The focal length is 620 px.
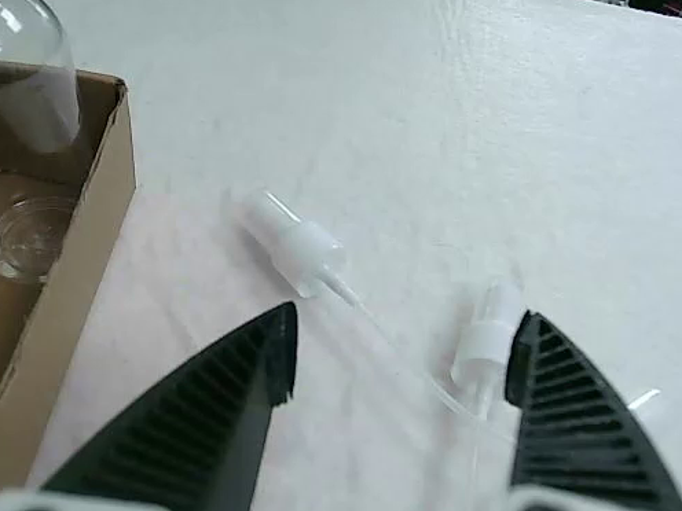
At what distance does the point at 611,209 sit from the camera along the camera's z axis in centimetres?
28.1

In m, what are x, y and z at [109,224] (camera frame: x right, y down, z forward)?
(-0.078, -0.010, 0.207)

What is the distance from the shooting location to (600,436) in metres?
0.10

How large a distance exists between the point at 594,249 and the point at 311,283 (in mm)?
125

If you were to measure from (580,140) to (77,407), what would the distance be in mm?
248

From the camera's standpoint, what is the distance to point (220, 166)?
0.25m

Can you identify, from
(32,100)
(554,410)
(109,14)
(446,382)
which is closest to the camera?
(554,410)

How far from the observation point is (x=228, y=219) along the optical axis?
24.0cm

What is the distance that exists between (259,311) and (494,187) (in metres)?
0.12

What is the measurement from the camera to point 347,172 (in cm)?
26.5

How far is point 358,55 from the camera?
1.028 feet

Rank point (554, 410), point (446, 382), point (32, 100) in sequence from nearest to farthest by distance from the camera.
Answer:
point (554, 410) < point (32, 100) < point (446, 382)

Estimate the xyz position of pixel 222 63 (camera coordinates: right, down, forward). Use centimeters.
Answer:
(-5.6, -9.1, 29.2)

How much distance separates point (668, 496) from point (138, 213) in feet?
0.65

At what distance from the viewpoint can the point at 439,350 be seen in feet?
0.73

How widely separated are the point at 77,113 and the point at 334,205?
0.11m

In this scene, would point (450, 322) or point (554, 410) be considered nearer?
point (554, 410)

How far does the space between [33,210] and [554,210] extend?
0.21m

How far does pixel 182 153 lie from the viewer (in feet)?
0.83

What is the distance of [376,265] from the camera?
0.24 m

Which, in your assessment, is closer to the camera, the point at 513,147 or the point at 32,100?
the point at 32,100

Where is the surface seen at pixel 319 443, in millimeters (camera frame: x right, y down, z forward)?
(-7, 58, 196)
